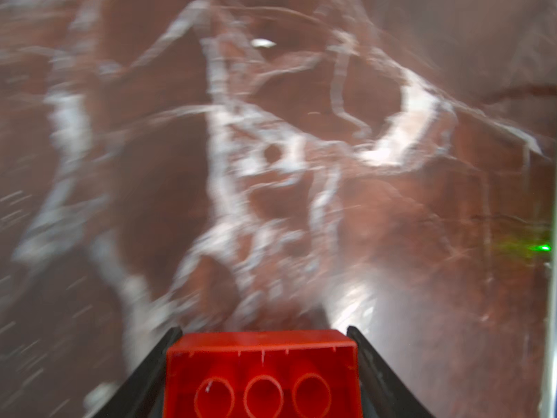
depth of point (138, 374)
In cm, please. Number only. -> 7
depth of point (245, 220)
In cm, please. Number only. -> 11
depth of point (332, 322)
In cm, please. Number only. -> 11
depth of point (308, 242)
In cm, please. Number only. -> 11
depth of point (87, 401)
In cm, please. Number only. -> 9
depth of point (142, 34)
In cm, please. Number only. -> 13
